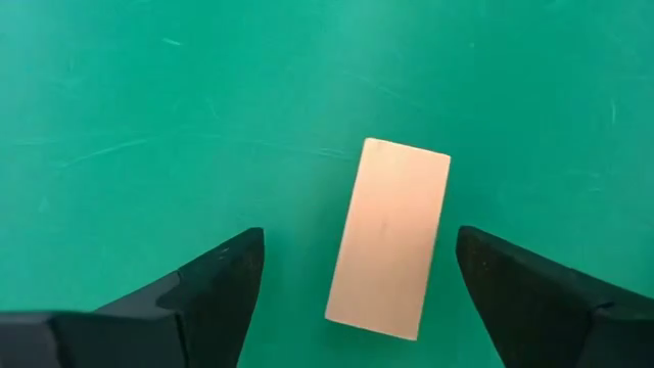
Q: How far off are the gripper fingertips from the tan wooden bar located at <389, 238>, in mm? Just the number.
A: 12
